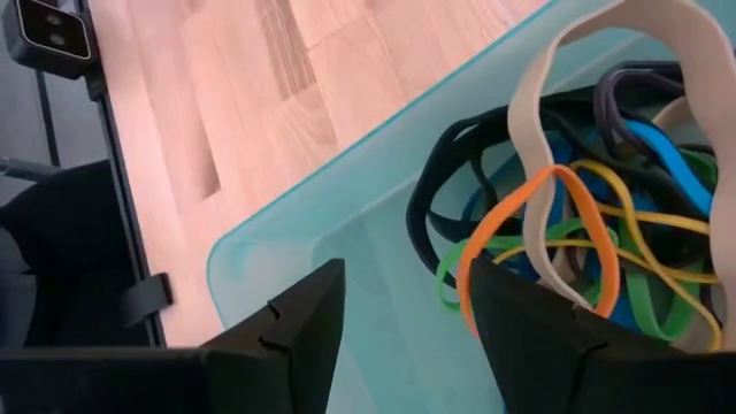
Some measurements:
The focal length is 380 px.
- State the distance between the gripper fingertips and the translucent teal plastic bin seen at x=412, y=363. Answer in mm. Roughly is fine. Say it as you would aloud.
- one hundred nine millimetres
